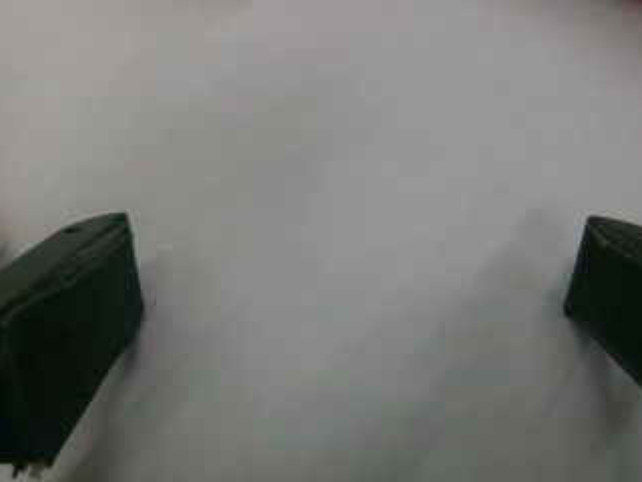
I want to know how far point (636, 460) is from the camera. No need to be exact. About 0.09 m.
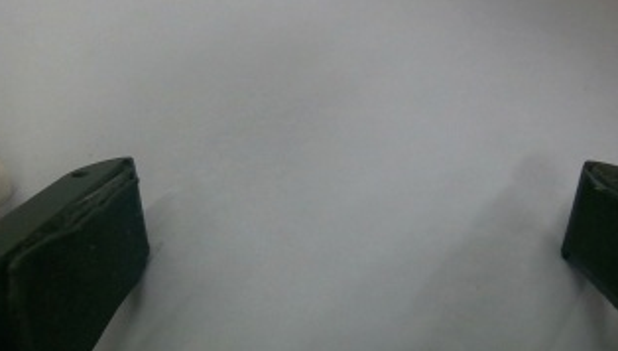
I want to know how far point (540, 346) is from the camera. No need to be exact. About 0.09 m.
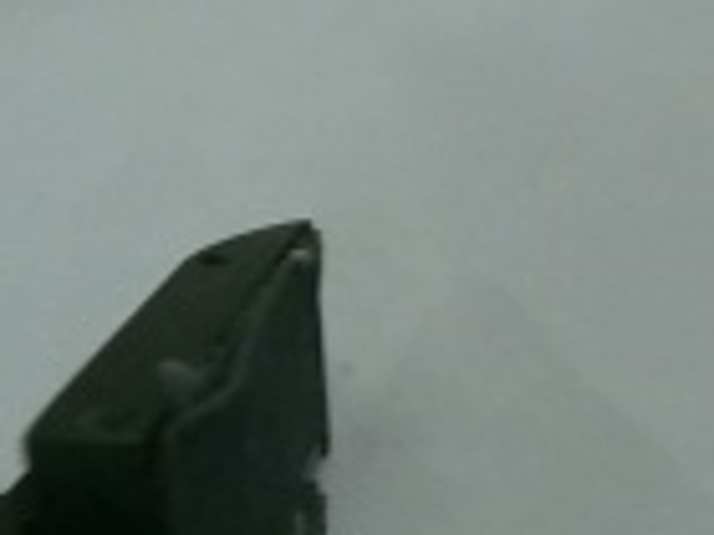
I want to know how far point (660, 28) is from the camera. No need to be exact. About 0.14 m.
